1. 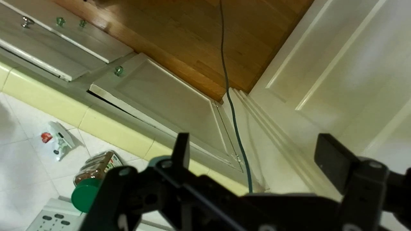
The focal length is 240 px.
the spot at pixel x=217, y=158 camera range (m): 0.684
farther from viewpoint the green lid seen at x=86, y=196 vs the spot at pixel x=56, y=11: spot at pixel x=56, y=11
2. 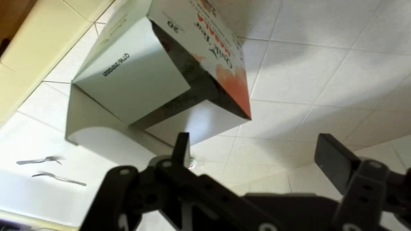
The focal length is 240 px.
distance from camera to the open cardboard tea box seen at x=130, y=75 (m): 0.178
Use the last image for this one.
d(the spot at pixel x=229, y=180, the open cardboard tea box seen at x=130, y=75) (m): 0.501
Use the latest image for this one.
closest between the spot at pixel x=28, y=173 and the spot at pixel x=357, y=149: spot at pixel x=357, y=149
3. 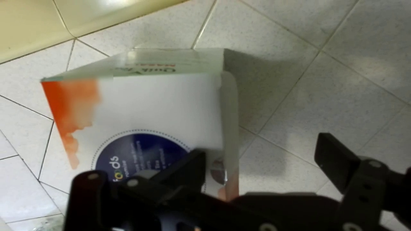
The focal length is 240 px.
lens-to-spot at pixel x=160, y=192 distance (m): 0.097
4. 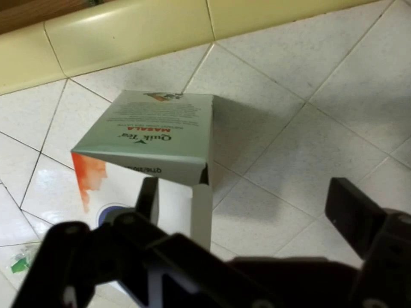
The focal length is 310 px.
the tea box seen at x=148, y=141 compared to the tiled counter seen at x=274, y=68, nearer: tea box
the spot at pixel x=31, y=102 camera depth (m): 0.331
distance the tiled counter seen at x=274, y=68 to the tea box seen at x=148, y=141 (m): 0.155
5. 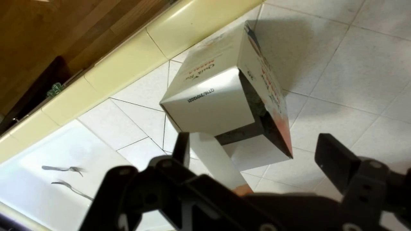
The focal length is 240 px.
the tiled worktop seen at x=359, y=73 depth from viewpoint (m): 0.318
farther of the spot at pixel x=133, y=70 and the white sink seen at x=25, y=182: white sink seen at x=25, y=182
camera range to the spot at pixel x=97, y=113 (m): 0.462
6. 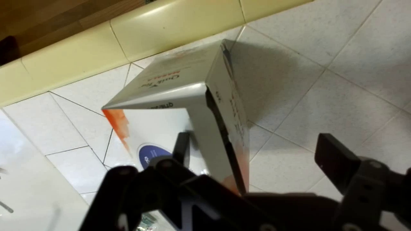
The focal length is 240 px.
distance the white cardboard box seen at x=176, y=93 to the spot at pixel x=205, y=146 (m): 0.046
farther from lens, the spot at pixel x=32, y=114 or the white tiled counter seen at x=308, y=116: spot at pixel x=32, y=114
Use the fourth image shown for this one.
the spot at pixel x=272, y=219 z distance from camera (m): 0.397
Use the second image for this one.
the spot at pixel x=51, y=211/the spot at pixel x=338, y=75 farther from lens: spot at pixel x=51, y=211
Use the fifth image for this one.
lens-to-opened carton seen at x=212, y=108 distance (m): 0.233
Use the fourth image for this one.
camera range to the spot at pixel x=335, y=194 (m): 0.156
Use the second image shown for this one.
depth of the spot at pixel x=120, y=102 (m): 0.196
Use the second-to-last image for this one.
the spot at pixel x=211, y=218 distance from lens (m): 0.081
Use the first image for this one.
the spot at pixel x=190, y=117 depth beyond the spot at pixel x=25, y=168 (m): 0.327
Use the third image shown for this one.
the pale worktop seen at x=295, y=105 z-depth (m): 0.250
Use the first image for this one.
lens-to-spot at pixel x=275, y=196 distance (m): 0.095
